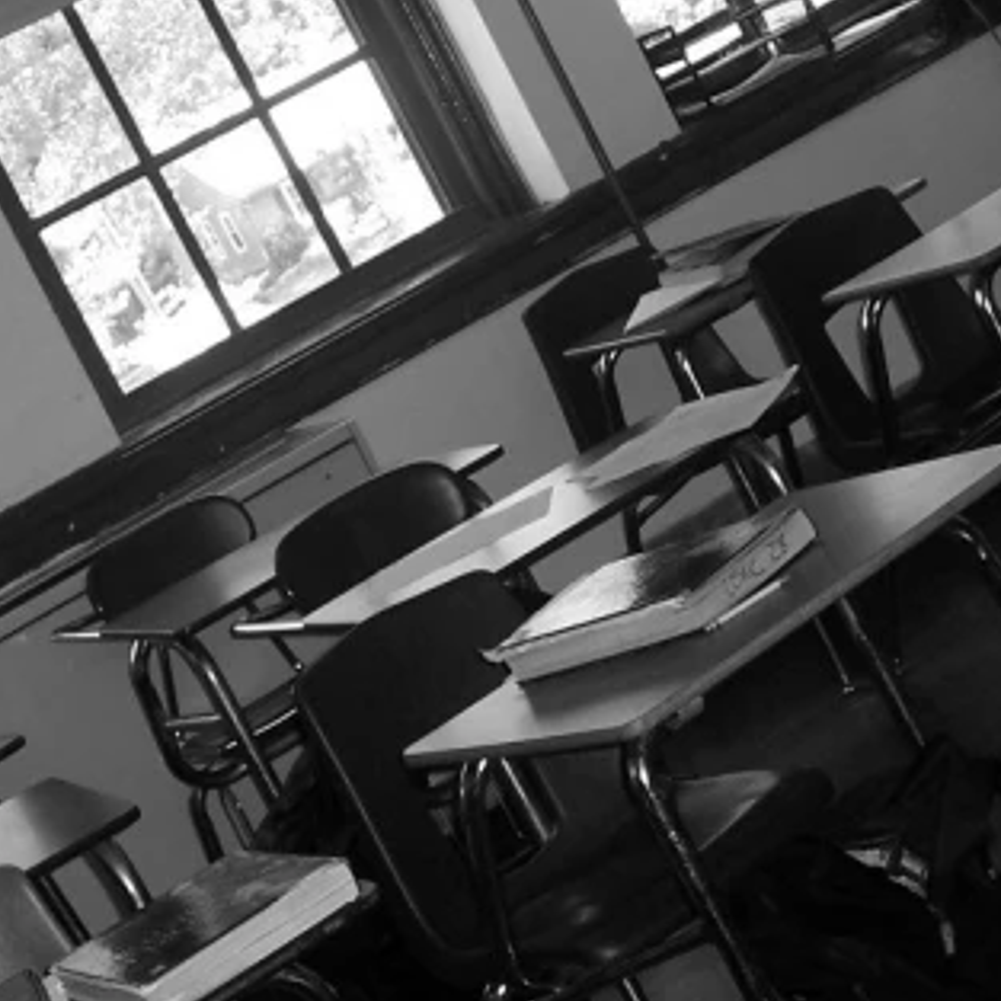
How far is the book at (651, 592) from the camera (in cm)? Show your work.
Edges: (487, 656), (815, 540)
Actual size ≈ 40.9 cm
Size in the image = √((815 - 487)² + (656 - 540)²) = 348 px
Focal length ≈ 2480 px
Distance = focal length × actual size / size in the image = 2480 × 40.9 / 348 = 291.5 cm
